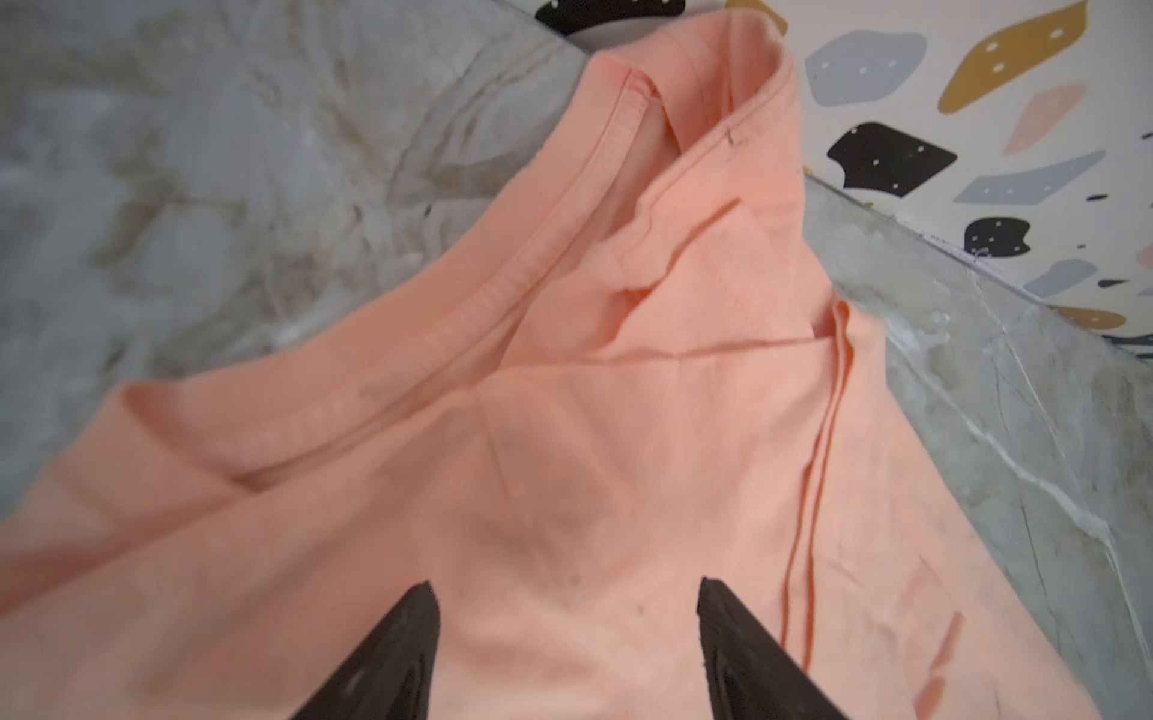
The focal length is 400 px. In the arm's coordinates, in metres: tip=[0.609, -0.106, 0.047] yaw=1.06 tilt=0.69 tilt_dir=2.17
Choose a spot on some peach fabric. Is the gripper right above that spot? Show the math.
Peach fabric: pixel (606, 416)
Going straight down, the gripper lands at: (536, 578)
Error right in the picture ≈ 0.023 m
Error up in the picture ≈ 0.044 m
Picture right, in the arm's axes = (cos(yaw), sin(yaw)) = (cos(1.06), sin(1.06)) = (0.489, 0.872)
Picture up, in the arm's axes = (-sin(yaw), cos(yaw)) = (-0.872, 0.489)
Move = error right × picture right + error up × picture up = 0.023 × (0.489, 0.872) + 0.044 × (-0.872, 0.489) = (-0.027, 0.042) m
Goal = tip + move = (0.609, -0.106) + (-0.027, 0.042) = (0.582, -0.064) m
Distance to move = √((-0.027)² + 0.042²) = 0.050 m
Lined up (within 0.02 m)? 0.050 ≥ 0.02, so no
